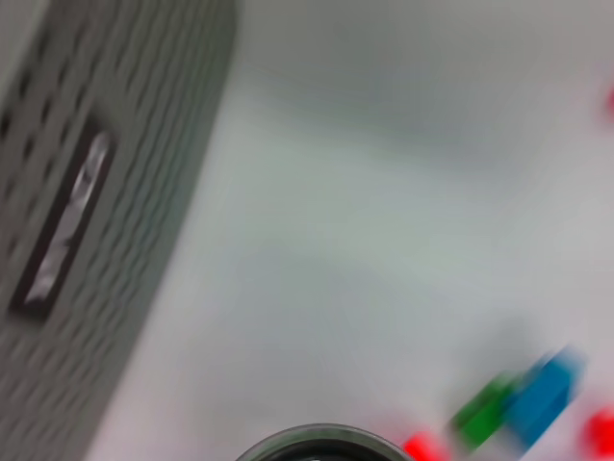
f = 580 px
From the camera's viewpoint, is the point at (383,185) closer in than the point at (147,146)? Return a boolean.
false

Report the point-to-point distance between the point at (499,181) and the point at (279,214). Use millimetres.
103

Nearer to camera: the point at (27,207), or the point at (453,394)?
point at (27,207)

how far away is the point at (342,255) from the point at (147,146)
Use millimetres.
103

